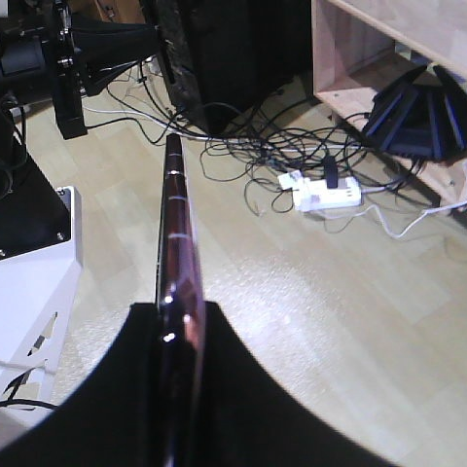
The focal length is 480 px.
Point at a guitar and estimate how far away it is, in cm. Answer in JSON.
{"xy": [176, 215], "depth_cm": 13.8}
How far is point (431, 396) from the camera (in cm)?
104.3
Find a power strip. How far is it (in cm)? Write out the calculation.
Location: (330, 193)
Opposite edges: (293, 195), (361, 193)
Size in the image = sqrt((361 - 293)**2 + (195 - 193)**2) = 68 px
Physical size ~ 18.7 cm
Depth = focal length * physical size / size in the image = 480 * 18.7 / 68 = 132.0 cm
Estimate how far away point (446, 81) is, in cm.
120.9
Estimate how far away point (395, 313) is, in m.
1.171
